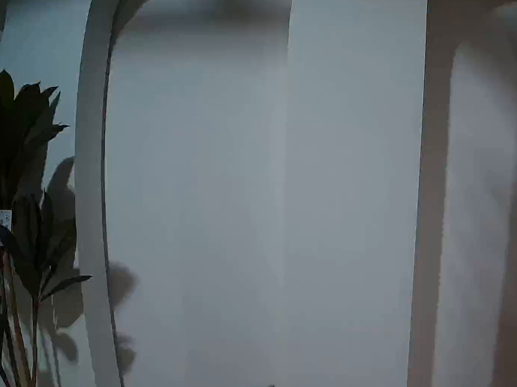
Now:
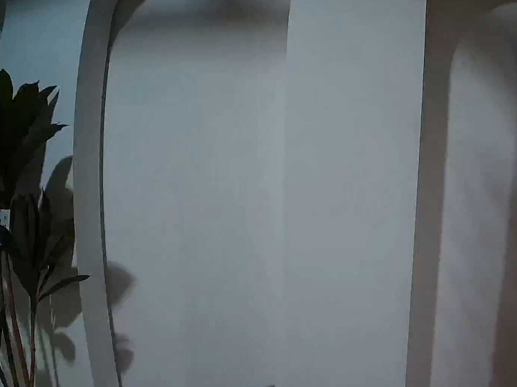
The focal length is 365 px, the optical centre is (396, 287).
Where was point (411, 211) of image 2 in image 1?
[413, 212]
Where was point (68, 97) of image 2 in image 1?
[70, 98]
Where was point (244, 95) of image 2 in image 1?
[245, 96]
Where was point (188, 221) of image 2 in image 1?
[190, 221]
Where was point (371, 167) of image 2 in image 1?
[372, 168]
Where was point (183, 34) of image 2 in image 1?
[184, 35]
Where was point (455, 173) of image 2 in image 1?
[456, 174]
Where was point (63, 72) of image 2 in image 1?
[64, 73]
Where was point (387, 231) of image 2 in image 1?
[388, 231]
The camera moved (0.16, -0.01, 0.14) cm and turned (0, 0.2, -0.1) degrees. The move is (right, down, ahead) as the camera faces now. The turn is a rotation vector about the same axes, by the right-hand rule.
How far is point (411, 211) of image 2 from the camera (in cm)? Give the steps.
In image 1: (413, 212)
Lens distortion: small
Without the rotation = (413, 212) rotated by (0, -0.2, 0.1) degrees = (412, 212)
Parallax in x = 412 - 411 = 1 px, too small to triangulate
Depth ~ 142.1 cm
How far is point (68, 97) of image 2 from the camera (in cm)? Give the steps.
In image 1: (70, 98)
Lens distortion: too large to triangulate
Depth ~ 110.4 cm
